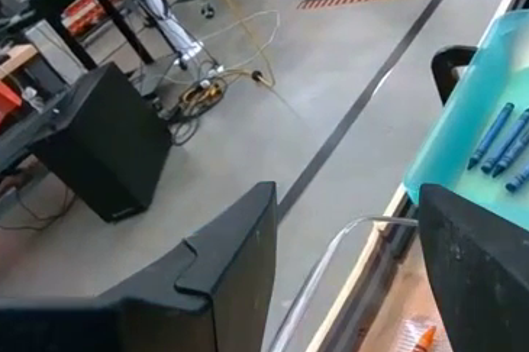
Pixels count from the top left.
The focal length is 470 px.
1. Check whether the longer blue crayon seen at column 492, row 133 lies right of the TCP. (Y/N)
Y
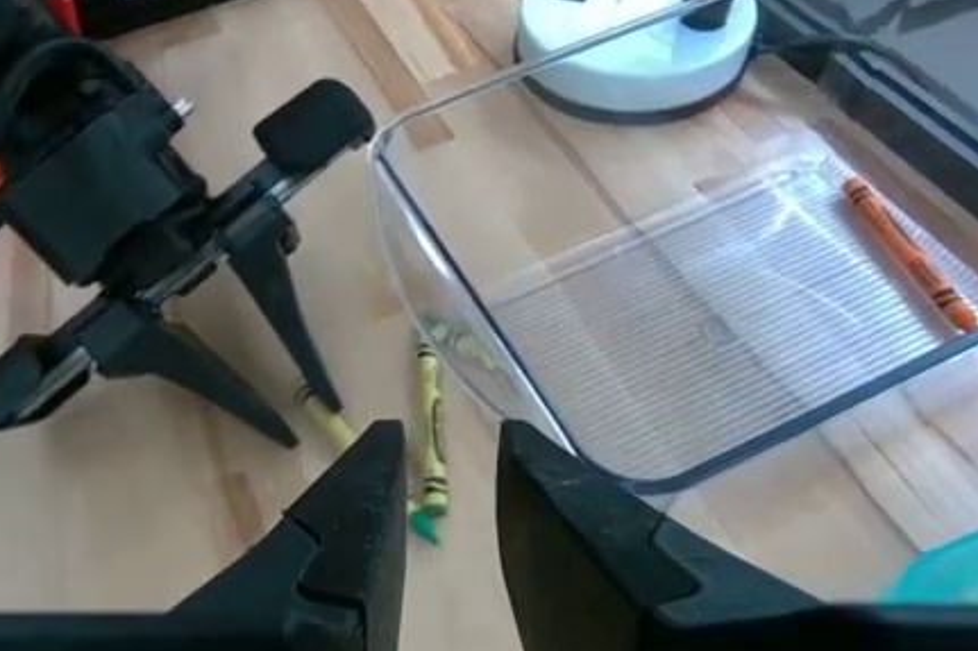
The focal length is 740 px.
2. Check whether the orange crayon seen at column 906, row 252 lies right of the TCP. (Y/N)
Y
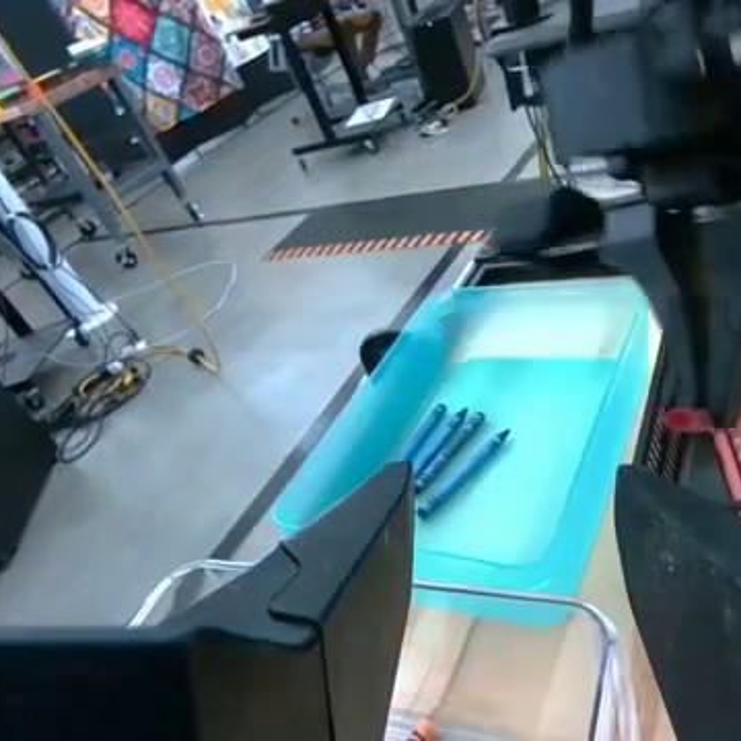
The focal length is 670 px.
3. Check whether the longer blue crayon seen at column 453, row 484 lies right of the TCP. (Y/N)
N
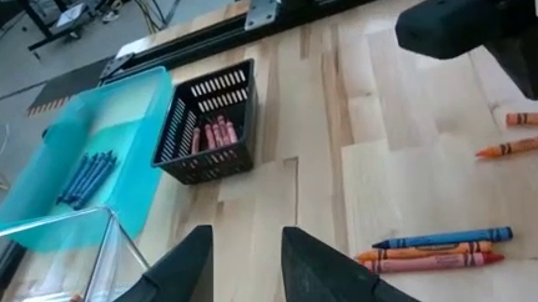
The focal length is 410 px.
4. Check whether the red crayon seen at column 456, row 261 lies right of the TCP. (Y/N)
Y
